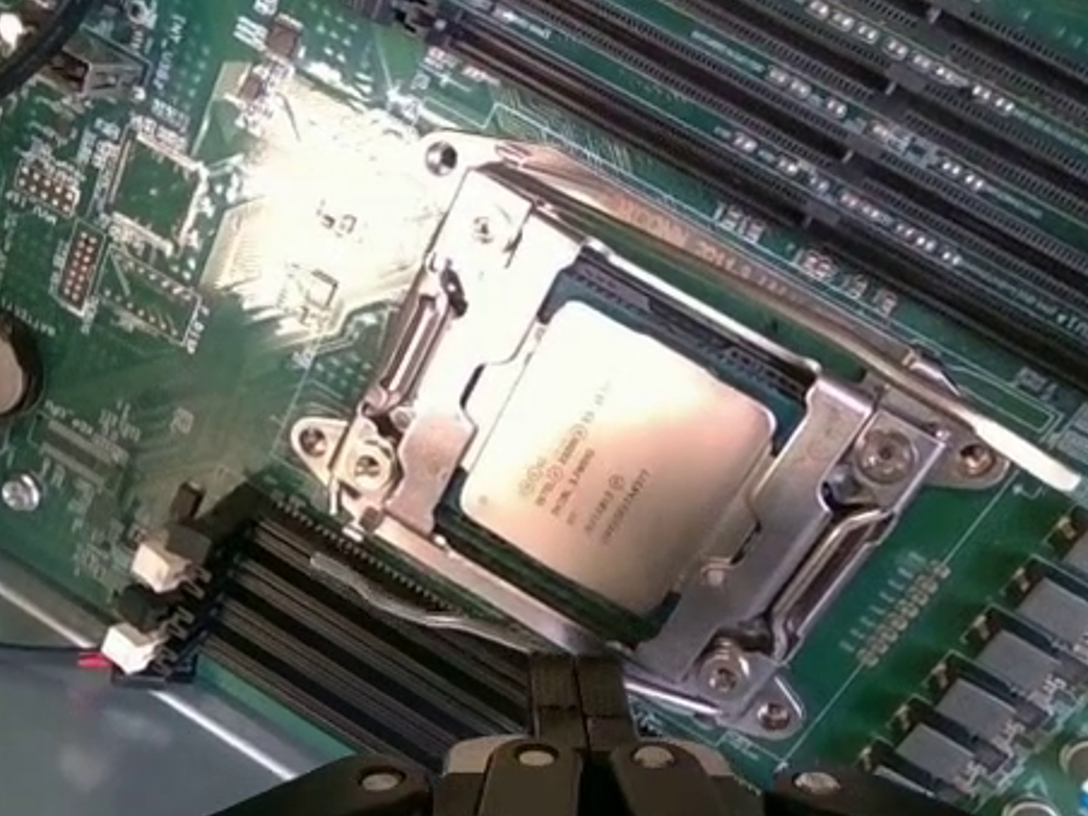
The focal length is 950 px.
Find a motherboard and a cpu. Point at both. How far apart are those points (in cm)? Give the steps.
Motherboard: pixel (193, 220), depth ≈ 16.5 cm
Cpu: pixel (610, 456), depth ≈ 14.8 cm
Gap across the image ≈ 8.1 cm
Depth gap = 16.5 - 14.8 = 1.7 cm
Distance = √(gap across the image² + depth gap²) = √(8.1² + 1.7²) = 8.3 cm
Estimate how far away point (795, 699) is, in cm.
16.0
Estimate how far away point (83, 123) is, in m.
0.165
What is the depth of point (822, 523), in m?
0.144
